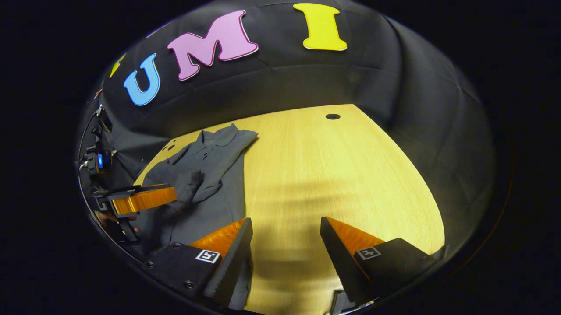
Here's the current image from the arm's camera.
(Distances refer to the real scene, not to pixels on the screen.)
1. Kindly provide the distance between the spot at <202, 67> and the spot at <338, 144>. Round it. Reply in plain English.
The actual distance between the spot at <202, 67> and the spot at <338, 144> is close to 0.58 m.
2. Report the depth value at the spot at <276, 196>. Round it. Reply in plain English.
The spot at <276, 196> is at a depth of 0.26 m.
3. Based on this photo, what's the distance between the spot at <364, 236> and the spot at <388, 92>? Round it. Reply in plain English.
Taking depth into account, the spot at <364, 236> and the spot at <388, 92> are 0.65 m apart.
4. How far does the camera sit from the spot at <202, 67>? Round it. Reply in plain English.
The estimated depth of the spot at <202, 67> from the camera is 0.36 m.
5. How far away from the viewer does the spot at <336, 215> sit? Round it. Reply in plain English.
The distance from the camera to the spot at <336, 215> is 0.20 m.
